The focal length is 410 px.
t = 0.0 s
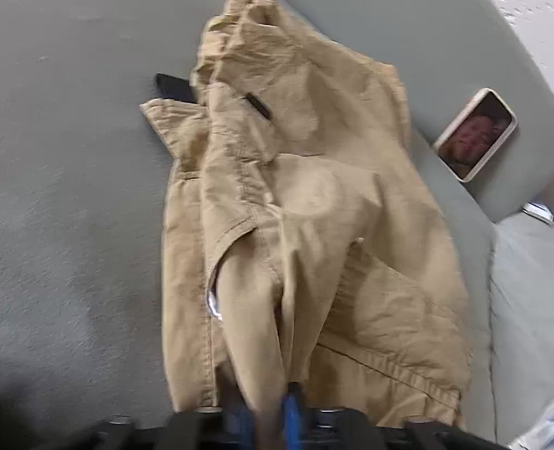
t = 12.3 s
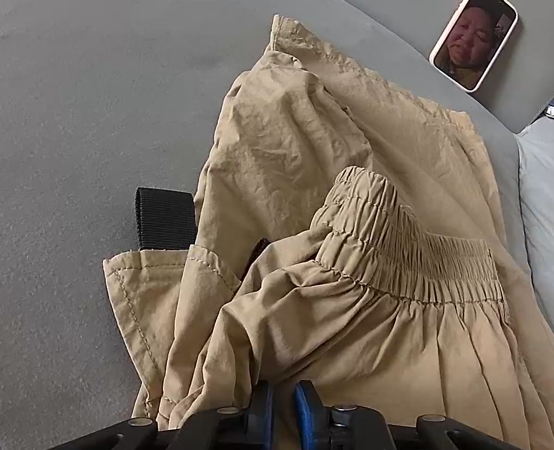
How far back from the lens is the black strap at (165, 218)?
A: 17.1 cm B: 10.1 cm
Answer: A: 17.1 cm
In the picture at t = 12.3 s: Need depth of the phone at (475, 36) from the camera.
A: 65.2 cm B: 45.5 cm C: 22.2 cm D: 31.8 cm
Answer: B: 45.5 cm
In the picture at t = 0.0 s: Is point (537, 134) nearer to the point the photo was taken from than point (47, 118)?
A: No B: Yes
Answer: A: No
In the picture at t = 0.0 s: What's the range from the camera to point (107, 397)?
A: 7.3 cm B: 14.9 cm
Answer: B: 14.9 cm
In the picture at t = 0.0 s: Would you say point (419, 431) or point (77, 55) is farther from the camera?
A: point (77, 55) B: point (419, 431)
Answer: A: point (77, 55)
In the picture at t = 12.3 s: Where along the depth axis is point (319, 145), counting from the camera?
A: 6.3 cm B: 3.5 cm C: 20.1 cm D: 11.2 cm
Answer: C: 20.1 cm
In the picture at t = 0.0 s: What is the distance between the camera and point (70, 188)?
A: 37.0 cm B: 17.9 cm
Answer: B: 17.9 cm
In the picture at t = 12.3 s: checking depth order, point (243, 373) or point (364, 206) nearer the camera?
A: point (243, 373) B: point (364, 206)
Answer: A: point (243, 373)
